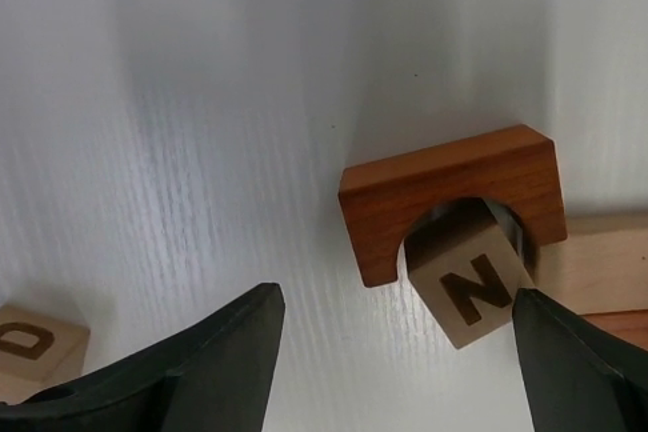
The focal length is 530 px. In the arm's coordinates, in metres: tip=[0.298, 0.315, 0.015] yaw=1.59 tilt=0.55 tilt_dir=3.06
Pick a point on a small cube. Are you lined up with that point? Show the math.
Small cube: pixel (22, 352)
Where the gripper would land: (388, 266)
Gap right in the image ≈ -0.114 m
Gap up in the image ≈ -0.019 m
Image right, in the arm's axes = (cos(yaw), sin(yaw)) = (cos(1.59), sin(1.59)) = (-0.019, 1.000)
Image up, in the arm's axes = (-sin(yaw), cos(yaw)) = (-1.000, -0.019)
Move = gap right · image right + gap up · image up = -0.114 · (-0.019, 1.000) + (-0.019) · (-1.000, -0.019) = (0.021, -0.114) m
Target = tip + move = (0.298, 0.315) + (0.021, -0.114) = (0.319, 0.201) m
Distance to move = √(0.021² + (-0.114)²) = 0.116 m
Lined up (within 0.02 m)? 0.116 ≥ 0.02, so no
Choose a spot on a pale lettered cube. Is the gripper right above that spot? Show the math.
Pale lettered cube: pixel (466, 268)
Where the gripper would land: (388, 266)
Gap right in the image ≈ 0.020 m
Gap up in the image ≈ 0.011 m
Image right, in the arm's axes = (cos(yaw), sin(yaw)) = (cos(1.59), sin(1.59)) = (-0.019, 1.000)
Image up, in the arm's axes = (-sin(yaw), cos(yaw)) = (-1.000, -0.019)
Move = gap right · image right + gap up · image up = 0.020 · (-0.019, 1.000) + 0.011 · (-1.000, -0.019) = (-0.011, 0.020) m
Target = tip + move = (0.298, 0.315) + (-0.011, 0.020) = (0.287, 0.335) m
Distance to move = √((-0.011)² + 0.020²) = 0.023 m
Lined up (within 0.02 m)? 0.023 ≥ 0.02, so no
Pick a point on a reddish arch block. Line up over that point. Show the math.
Reddish arch block: pixel (507, 166)
Where the gripper would land: (388, 266)
Gap right in the image ≈ 0.031 m
Gap up in the image ≈ 0.039 m
Image right, in the arm's axes = (cos(yaw), sin(yaw)) = (cos(1.59), sin(1.59)) = (-0.019, 1.000)
Image up, in the arm's axes = (-sin(yaw), cos(yaw)) = (-1.000, -0.019)
Move = gap right · image right + gap up · image up = 0.031 · (-0.019, 1.000) + 0.039 · (-1.000, -0.019) = (-0.040, 0.030) m
Target = tip + move = (0.298, 0.315) + (-0.040, 0.030) = (0.258, 0.345) m
Distance to move = √((-0.040)² + 0.030²) = 0.050 m
Lined up to begin with (within 0.02 m)? 0.050 ≥ 0.02, so no
